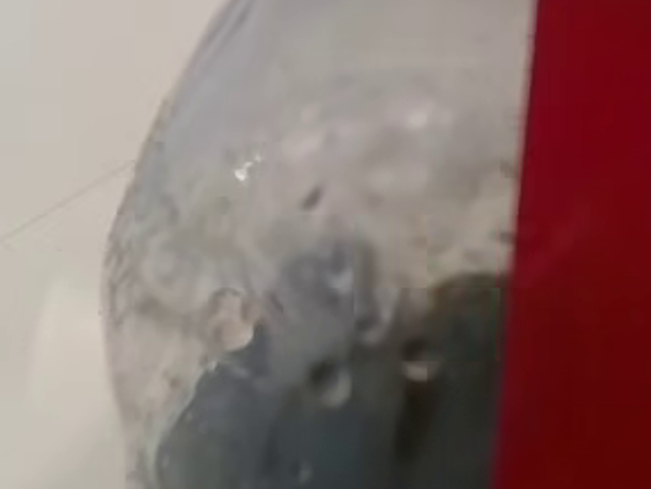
Measured from the camera, the bottle at [611, 316] is 2.8 inches away.
Measured from the camera, the spot at [348, 83] is 3.7 inches away.
Measured from the camera, the spot at [81, 453] is 9.8 inches away.
Measured from the camera, the spot at [496, 293] is 2.9 inches away.
